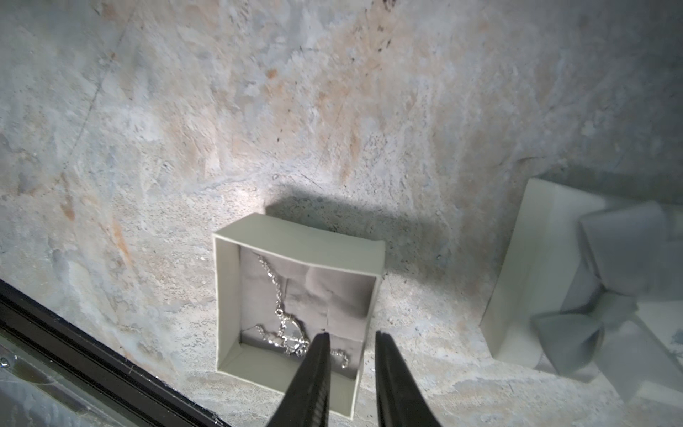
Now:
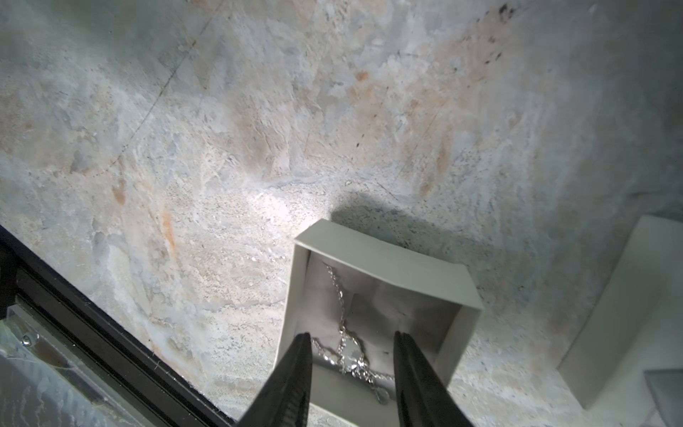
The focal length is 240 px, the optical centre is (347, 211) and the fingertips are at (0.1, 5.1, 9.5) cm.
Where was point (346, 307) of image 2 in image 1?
[281, 292]
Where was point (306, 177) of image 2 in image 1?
[237, 175]
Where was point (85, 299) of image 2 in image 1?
[53, 316]
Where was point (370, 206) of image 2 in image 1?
[297, 196]
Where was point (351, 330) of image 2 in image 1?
[290, 312]
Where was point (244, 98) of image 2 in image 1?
[168, 105]
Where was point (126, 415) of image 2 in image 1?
[110, 420]
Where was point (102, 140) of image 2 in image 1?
[43, 159]
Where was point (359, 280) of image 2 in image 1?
[288, 266]
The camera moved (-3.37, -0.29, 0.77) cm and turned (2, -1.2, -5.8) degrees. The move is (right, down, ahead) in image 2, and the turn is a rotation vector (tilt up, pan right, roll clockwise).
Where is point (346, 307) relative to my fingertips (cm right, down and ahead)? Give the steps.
Same point in image 1: (281, 292)
Lens distortion: small
With the camera's turn undone = (281, 292) rotated by (-2, 1.2, 5.8) degrees = (277, 294)
Shift in x = 277 - 346 = -69 px
Pixels from centre = 277 - 347 = -70 px
Depth = (focal length * move right - pixels from centre * move ahead) / shift = (240 * (-3.37) - (-70) * 0.77) / (-69) = (-808.8 - (-53.9)) / (-69) = -754.9 / (-69) = 10.9 cm
Right of the camera: about -0.1 cm
Down from the camera: about 4.1 cm
Offset = (right, down, depth) - fingertips = (-0.1, 4.1, 10.9) - (0.1, 5.1, 9.5) = (-0.2, -1.0, 1.4) cm
Between the fingers? no
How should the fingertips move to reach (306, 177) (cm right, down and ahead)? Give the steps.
Same point in image 1: (237, 175)
Lens distortion: small
With the camera's turn undone = (237, 175) rotated by (-2, 1.2, 5.8) degrees = (247, 173)
Shift in x = 247 - 306 = -59 px
Pixels from centre = 247 - 347 = -100 px
Depth = (focal length * move right - pixels from centre * move ahead) / shift = (240 * (-3.37) - (-100) * 0.77) / (-59) = (-808.8 - (-77)) / (-59) = -731.8 / (-59) = 12.4 cm
Right of the camera: about -2.1 cm
Down from the camera: about -1.6 cm
Offset = (right, down, depth) - fingertips = (-2.1, -1.6, 12.4) - (0.1, 5.1, 9.5) = (-2.2, -6.7, 2.9) cm
Between the fingers? no
